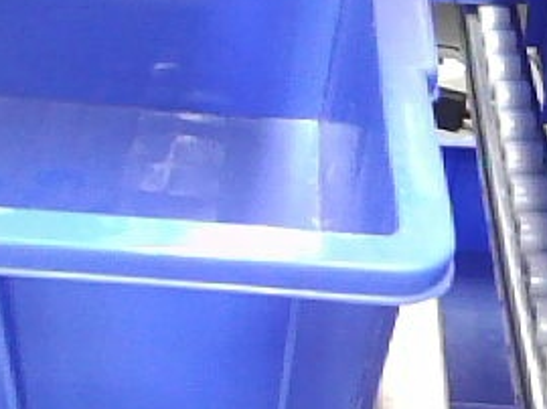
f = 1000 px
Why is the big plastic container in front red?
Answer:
It's blue, not red.
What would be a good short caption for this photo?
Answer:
Blue plastic bin beside a roller track
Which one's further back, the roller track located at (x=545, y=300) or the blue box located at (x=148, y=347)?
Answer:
The roller track
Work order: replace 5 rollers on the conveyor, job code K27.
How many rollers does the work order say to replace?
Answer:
The work order says to replace 5 rollers.
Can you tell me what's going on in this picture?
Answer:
It is a close-up of the corner of a blue plastic bin, with a strip of pale rollers running along the right side.
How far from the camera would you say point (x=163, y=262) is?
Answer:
31.4 centimeters
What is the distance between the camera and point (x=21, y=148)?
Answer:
63.1 centimeters
